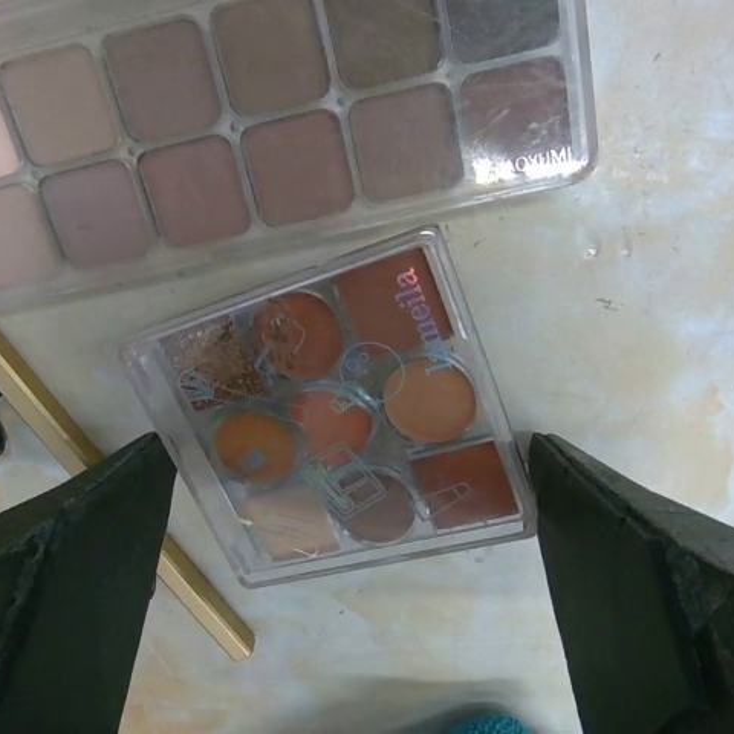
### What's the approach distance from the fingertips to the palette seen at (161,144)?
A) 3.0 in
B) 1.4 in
B)

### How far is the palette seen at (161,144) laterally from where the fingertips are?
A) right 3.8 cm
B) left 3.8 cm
B)

